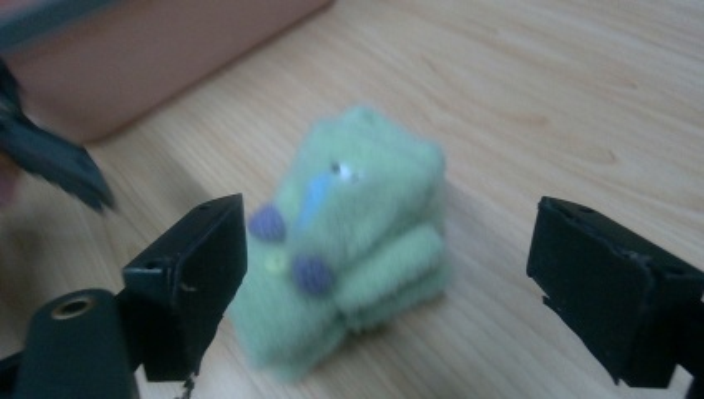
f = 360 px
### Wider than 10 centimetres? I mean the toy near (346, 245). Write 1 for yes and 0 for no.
0

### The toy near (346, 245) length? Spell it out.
eleven centimetres

